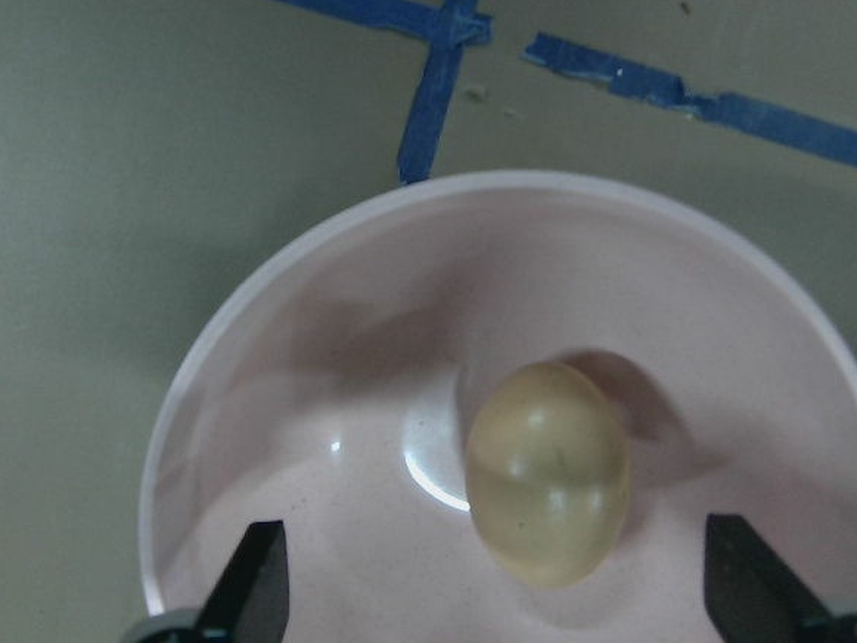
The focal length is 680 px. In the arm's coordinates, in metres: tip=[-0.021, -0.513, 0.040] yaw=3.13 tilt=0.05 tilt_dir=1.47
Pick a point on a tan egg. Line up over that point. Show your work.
Tan egg: at (546, 468)
Going straight down, the gripper lands at: (488, 521)
Offset right in the image: about 0.014 m
Offset up in the image: about 0.015 m
Image right, in the arm's axes = (cos(yaw), sin(yaw)) = (cos(3.13), sin(3.13)) = (-1.000, 0.012)
Image up, in the arm's axes = (-sin(yaw), cos(yaw)) = (-0.012, -1.000)
Move = offset right * image right + offset up * image up = 0.014 * (-1.000, 0.012) + 0.015 * (-0.012, -1.000) = (-0.014, -0.015) m
Goal = tip + move = (-0.021, -0.513) + (-0.014, -0.015) = (-0.035, -0.528) m
Length of the move = sqrt((-0.014)^2 + (-0.015)^2) = 0.021 m
Already lined up (within 0.02 m)? 0.021 >= 0.02, so no
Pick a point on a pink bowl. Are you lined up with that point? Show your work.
Pink bowl: at (255, 378)
Going straight down, the gripper lands at: (488, 521)
Offset right in the image: about -0.055 m
Offset up in the image: about 0.037 m
Image right, in the arm's axes = (cos(yaw), sin(yaw)) = (cos(3.13), sin(3.13)) = (-1.000, 0.012)
Image up, in the arm's axes = (-sin(yaw), cos(yaw)) = (-0.012, -1.000)
Move = offset right * image right + offset up * image up = -0.055 * (-1.000, 0.012) + 0.037 * (-0.012, -1.000) = (0.055, -0.038) m
Goal = tip + move = (-0.021, -0.513) + (0.055, -0.038) = (0.034, -0.551) m
Length of the move = sqrt(0.055^2 + (-0.038)^2) = 0.067 m
Lined up (within 0.02 m)? 0.067 >= 0.02, so no
